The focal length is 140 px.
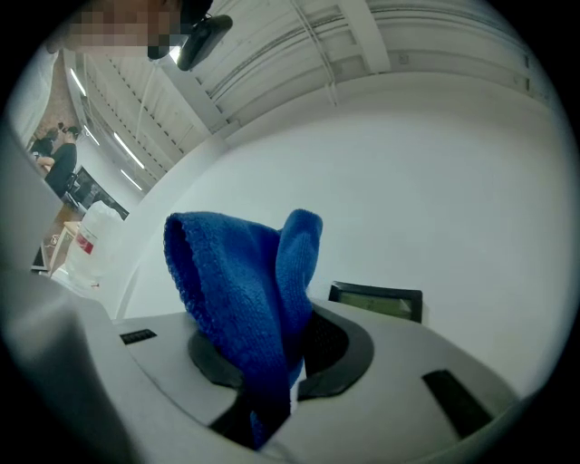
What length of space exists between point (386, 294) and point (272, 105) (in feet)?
6.078

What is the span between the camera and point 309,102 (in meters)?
0.777

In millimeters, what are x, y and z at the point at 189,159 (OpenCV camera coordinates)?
(-988, -690, 1083)

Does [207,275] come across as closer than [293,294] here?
Yes

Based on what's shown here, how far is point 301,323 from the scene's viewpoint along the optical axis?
0.072m

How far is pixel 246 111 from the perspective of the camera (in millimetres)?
1326

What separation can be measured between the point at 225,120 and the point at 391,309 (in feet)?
7.255

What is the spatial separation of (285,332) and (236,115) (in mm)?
2116

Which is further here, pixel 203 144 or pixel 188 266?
pixel 203 144

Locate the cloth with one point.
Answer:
[240, 291]

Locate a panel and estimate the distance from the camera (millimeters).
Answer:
(375, 300), 90 millimeters

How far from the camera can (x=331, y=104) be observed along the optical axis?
63.6cm

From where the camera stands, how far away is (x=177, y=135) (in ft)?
5.486

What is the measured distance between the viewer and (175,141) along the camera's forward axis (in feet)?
5.927

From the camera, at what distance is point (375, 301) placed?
0.090m

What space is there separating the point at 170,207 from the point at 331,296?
1476 millimetres

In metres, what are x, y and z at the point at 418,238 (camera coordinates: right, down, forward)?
(0.127, 0.009, 0.107)

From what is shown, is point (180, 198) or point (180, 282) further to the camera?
point (180, 198)

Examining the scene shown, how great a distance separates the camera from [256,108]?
1272 millimetres
